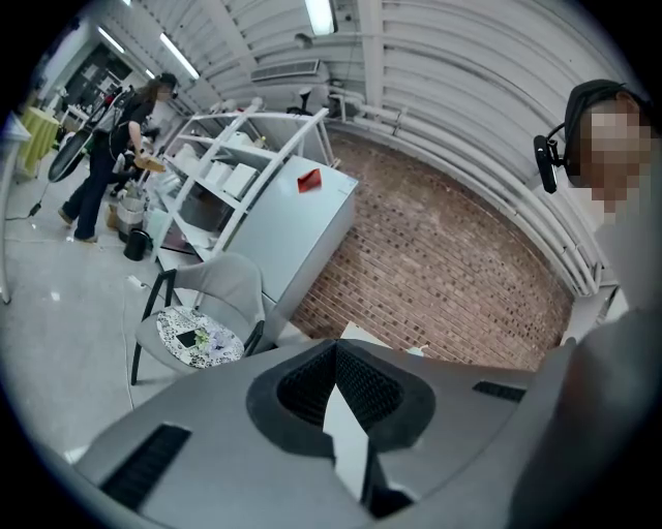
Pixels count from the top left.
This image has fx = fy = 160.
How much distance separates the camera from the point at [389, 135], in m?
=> 1.377 meters
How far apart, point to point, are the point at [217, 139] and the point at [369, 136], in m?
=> 1.779 meters
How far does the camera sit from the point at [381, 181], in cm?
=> 153.8 centimeters
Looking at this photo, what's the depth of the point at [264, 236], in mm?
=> 920 millimeters
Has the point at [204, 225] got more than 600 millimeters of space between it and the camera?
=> yes
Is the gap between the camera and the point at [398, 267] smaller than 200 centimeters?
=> yes
